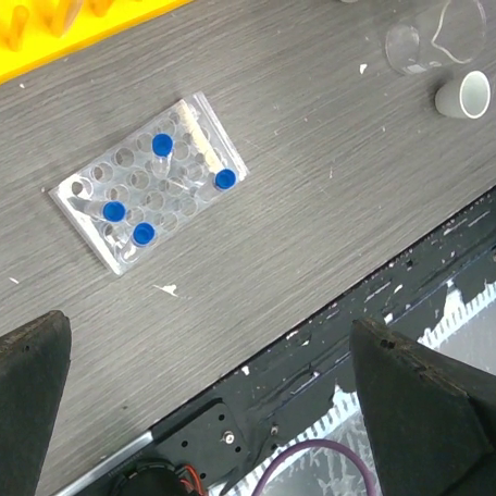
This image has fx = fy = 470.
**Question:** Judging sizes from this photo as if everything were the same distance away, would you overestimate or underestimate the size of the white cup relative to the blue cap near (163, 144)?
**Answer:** Underestimate

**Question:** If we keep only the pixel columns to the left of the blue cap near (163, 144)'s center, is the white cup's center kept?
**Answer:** No

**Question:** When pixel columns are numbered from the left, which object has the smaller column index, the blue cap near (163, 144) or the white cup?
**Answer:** The blue cap

